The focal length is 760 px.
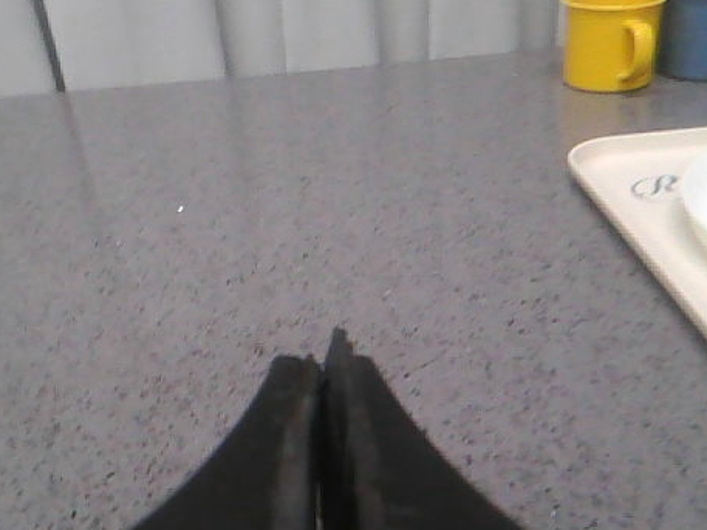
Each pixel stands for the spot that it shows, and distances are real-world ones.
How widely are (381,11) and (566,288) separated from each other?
16.83 inches

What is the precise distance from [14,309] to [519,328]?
0.800 ft

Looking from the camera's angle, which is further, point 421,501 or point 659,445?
point 659,445

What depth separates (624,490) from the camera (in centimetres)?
25.6

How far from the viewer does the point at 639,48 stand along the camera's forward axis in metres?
0.565

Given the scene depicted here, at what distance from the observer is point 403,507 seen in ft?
0.252

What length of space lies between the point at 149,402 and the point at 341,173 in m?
0.233

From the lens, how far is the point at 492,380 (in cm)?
30.7

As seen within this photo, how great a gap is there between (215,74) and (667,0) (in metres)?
0.388

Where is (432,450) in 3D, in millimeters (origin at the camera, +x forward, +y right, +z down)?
(92, 9, 22)

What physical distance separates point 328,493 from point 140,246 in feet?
1.132

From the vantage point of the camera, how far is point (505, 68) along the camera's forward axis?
672 millimetres

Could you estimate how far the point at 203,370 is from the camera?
1.062ft

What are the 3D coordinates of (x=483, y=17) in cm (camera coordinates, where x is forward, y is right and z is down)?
(70.6, 12.1, -23.0)

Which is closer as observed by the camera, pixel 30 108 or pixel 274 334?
pixel 274 334

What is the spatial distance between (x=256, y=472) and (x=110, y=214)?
1.343 ft

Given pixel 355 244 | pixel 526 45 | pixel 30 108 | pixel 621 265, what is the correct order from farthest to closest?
pixel 526 45
pixel 30 108
pixel 355 244
pixel 621 265

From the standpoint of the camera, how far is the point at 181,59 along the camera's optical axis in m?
0.690

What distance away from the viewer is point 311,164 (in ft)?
1.680

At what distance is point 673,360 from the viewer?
31.2 centimetres

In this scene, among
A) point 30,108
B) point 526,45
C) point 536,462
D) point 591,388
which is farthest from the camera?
point 526,45

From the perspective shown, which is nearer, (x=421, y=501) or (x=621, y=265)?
(x=421, y=501)

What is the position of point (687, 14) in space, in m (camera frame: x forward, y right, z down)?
(0.588, 0.255, -0.192)
